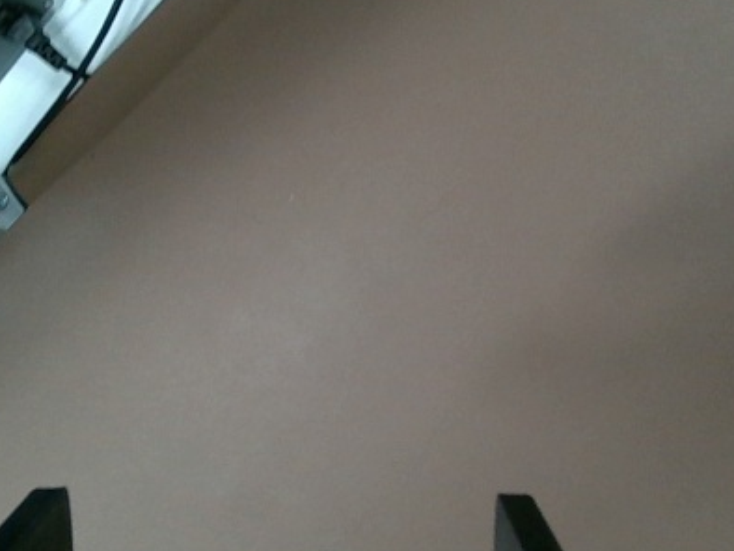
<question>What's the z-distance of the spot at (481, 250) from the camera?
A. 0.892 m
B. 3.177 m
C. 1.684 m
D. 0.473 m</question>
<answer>D.</answer>
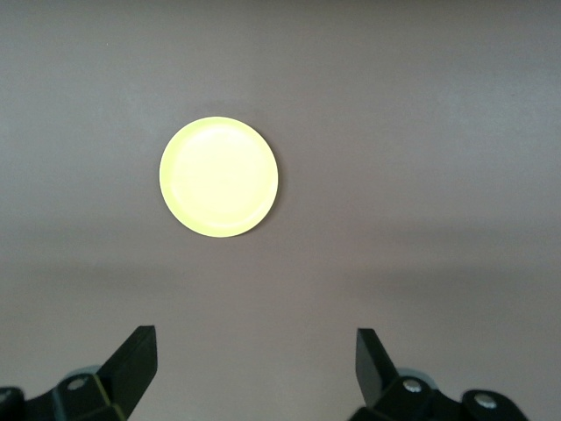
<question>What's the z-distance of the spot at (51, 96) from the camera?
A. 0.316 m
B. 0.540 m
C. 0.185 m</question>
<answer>B.</answer>
